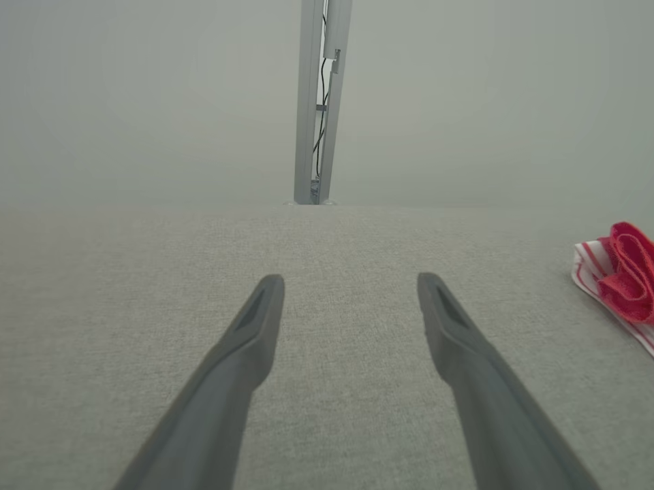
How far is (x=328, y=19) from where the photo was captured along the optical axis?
1.674 ft

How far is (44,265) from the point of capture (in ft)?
0.740

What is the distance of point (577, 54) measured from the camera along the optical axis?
57.1 centimetres

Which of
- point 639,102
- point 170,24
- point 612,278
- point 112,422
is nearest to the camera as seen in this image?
point 112,422

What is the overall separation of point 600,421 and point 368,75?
55.1 centimetres

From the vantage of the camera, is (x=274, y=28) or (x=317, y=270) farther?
(x=274, y=28)

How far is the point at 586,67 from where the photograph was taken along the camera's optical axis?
584mm

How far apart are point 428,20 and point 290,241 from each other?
0.467 meters

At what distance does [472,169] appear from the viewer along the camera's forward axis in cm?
66.9

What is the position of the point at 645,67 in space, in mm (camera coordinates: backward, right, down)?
(-594, 620, -352)

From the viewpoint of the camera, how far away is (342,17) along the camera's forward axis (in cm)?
50.9

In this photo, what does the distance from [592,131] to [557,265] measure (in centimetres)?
57.7

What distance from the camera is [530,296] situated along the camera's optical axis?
0.756 ft

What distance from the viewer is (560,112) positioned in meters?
0.624

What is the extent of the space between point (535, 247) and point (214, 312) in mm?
283

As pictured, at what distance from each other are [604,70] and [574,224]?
1.475ft

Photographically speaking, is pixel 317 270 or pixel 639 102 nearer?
pixel 317 270

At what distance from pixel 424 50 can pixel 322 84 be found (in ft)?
0.575

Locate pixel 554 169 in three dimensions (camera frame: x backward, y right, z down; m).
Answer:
(-0.691, 0.493, -0.165)

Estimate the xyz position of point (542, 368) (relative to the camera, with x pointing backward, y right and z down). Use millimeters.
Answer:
(-174, 121, 70)

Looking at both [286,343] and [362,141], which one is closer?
[286,343]

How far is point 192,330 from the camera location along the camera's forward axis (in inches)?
7.20

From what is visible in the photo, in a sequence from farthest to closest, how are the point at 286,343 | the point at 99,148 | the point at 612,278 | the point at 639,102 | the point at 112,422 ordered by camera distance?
the point at 639,102 > the point at 99,148 > the point at 612,278 > the point at 286,343 > the point at 112,422
